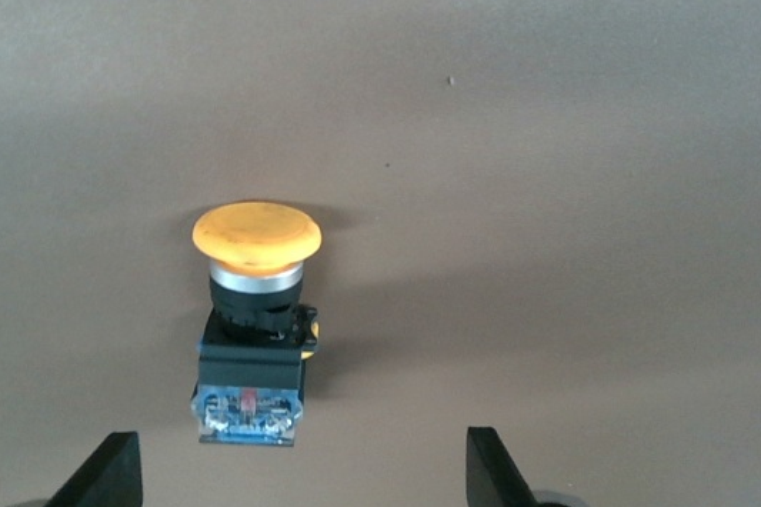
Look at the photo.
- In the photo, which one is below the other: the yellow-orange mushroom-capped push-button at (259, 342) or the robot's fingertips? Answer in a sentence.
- In the photo, the robot's fingertips are below the yellow-orange mushroom-capped push-button at (259, 342).
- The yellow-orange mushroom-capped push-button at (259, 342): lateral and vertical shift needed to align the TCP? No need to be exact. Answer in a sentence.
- Shift it 16 millimetres left and 26 millimetres up.
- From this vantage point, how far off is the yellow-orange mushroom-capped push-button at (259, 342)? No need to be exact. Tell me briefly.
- Roughly 177 millimetres from the viewpoint.
